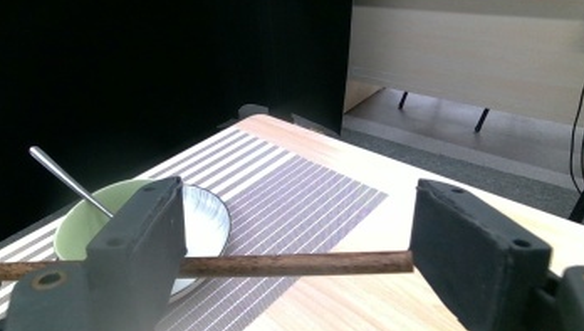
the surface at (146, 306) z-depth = 0.07 m
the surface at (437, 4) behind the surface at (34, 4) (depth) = 0.42 m
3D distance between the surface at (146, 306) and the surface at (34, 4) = 1.26 m
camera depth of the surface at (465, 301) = 0.08 m
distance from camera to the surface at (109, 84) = 1.25 m
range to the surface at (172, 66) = 1.42 m
